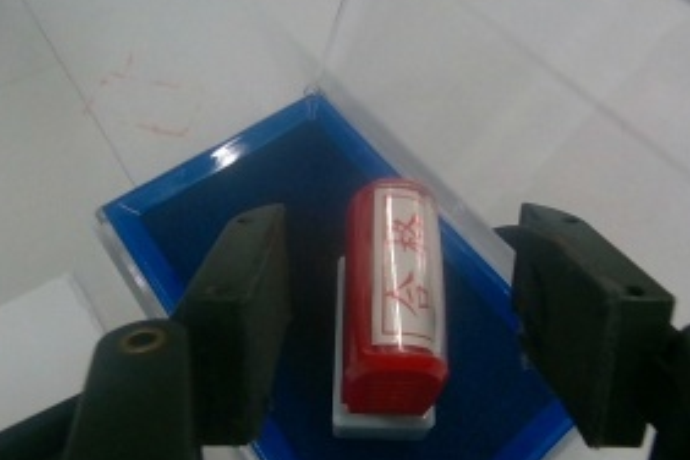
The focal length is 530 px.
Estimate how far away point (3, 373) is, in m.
0.153
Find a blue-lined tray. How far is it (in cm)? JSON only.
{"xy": [299, 162], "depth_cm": 17.7}
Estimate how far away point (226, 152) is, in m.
0.176
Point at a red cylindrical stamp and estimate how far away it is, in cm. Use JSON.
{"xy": [395, 368], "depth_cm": 10.0}
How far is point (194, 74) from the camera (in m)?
0.217
